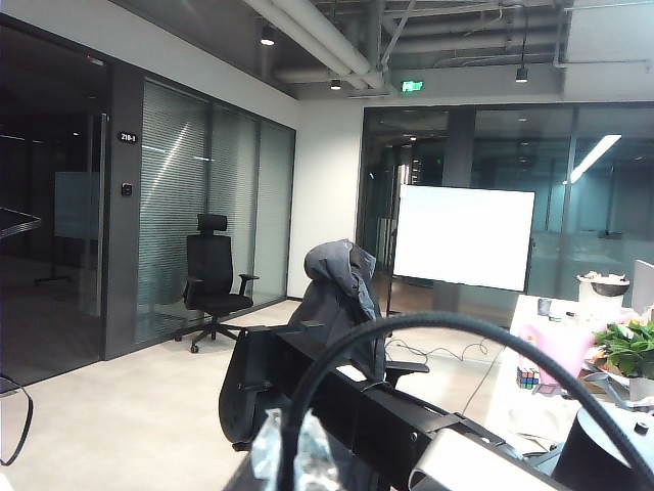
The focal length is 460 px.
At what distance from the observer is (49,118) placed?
3.15 meters

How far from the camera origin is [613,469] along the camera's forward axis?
0.652ft

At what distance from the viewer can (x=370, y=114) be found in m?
4.89

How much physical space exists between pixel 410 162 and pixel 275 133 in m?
1.43

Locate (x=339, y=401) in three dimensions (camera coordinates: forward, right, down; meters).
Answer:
(0.346, 0.005, 0.117)

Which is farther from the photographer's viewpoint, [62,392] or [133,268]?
[133,268]

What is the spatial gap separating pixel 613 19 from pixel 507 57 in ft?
3.96

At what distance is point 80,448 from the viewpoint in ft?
6.66

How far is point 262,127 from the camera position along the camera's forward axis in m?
4.53

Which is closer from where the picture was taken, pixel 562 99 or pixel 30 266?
pixel 30 266

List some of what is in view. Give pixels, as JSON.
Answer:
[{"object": "cable", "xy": [429, 319]}]

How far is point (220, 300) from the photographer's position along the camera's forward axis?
10.873ft

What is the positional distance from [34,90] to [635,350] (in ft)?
11.83

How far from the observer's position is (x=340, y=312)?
4.738ft

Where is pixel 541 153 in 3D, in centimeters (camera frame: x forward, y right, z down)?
(418.8, 186.6, -80.7)

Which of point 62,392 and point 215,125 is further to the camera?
point 215,125

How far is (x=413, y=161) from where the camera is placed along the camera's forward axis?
4846 mm

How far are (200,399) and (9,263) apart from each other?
1882mm
